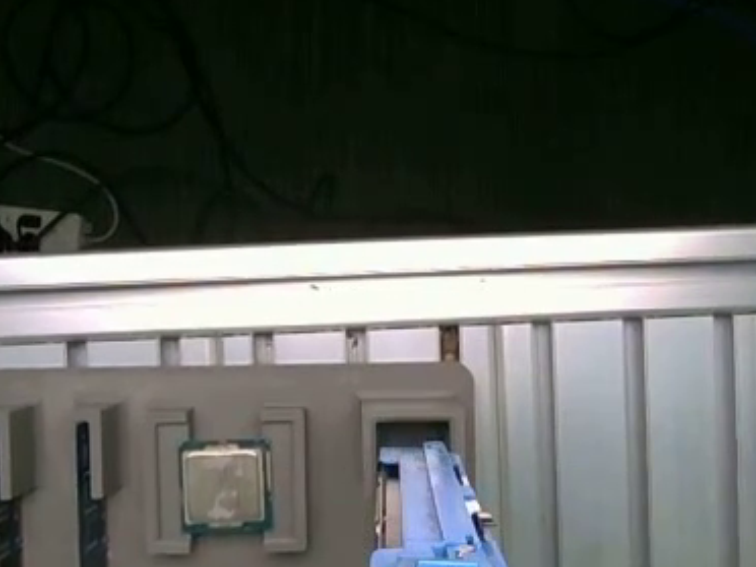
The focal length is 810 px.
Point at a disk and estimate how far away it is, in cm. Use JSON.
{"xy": [431, 502], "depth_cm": 19.6}
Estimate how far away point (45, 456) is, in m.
0.332
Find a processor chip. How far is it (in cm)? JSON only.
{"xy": [226, 486], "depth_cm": 32.6}
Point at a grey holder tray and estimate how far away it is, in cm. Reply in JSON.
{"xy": [324, 401], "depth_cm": 33.8}
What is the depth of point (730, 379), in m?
0.351
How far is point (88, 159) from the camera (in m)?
1.171
